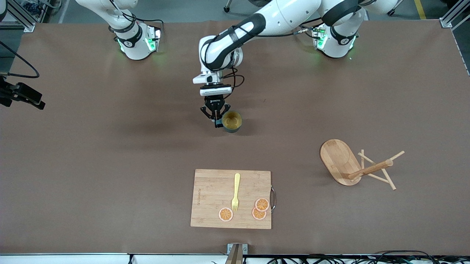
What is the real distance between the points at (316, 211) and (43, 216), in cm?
114.0
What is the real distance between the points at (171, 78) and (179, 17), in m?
1.48
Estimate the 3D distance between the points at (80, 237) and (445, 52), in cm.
195.4
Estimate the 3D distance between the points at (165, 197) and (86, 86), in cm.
71.6
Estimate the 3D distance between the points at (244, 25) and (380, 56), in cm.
91.0
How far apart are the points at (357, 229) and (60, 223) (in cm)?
121.8
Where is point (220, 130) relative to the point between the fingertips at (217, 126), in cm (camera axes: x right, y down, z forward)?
0.8, 1.8, 10.3
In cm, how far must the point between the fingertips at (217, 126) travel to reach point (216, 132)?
10.5
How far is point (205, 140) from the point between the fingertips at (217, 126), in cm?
12.4
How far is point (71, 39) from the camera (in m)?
1.35
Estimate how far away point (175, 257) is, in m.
0.96
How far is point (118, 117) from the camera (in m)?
1.18
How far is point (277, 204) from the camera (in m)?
1.02
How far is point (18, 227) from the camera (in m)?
1.00
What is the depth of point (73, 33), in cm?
136.2
